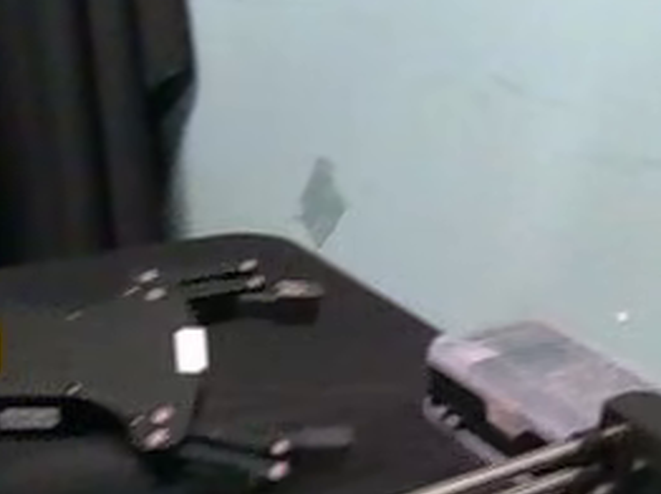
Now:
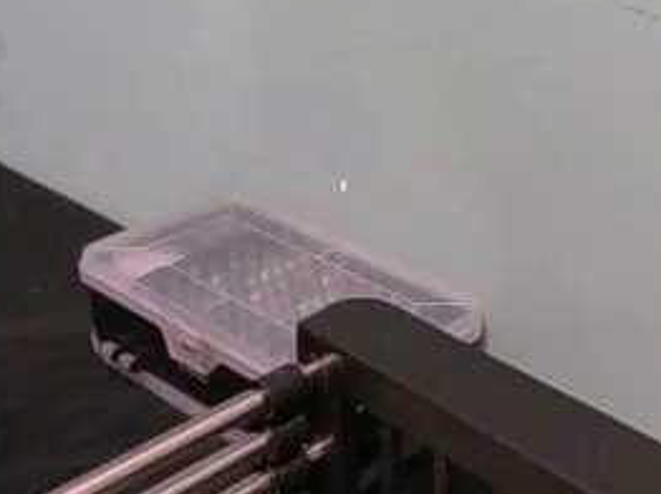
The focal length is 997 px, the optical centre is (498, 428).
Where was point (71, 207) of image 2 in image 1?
[394, 308]
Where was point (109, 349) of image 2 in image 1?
[440, 411]
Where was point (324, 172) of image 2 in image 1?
[610, 305]
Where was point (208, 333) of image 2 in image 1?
[522, 406]
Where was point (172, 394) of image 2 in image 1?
[482, 447]
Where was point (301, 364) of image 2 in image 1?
[602, 428]
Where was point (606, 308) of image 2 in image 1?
out of view
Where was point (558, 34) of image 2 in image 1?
out of view
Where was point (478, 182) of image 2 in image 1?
out of view
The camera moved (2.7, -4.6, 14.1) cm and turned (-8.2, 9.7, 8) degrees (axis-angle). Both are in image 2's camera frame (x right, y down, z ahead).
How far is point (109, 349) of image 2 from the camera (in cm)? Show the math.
In image 1: (440, 411)
Lens distortion: small
With the camera's turn undone = (440, 411) rotated by (8.2, -9.7, -8) degrees = (254, 286)
Shift in x = 254 - 109 = 145 px
Pixels from centre = 254 - 498 = -244 px
Depth = (focal length * move right - pixels from centre * move ahead) / shift = (997 * 2.7 - (-244) * 14.1) / 145 = (2691.9 - (-3440.4)) / 145 = 6132.3 / 145 = 42.3 cm
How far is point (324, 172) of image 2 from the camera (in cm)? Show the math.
In image 1: (610, 305)
Lens distortion: small
With the camera's turn undone = (610, 305) rotated by (8.2, -9.7, -8) degrees = (413, 154)
Shift in x = 413 - 324 = 89 px
Pixels from centre = 413 - 498 = -85 px
Depth = (focal length * move right - pixels from centre * move ahead) / shift = (997 * 2.7 - (-85) * 14.1) / 89 = (2691.9 - (-1198.5)) / 89 = 3890.4 / 89 = 43.7 cm
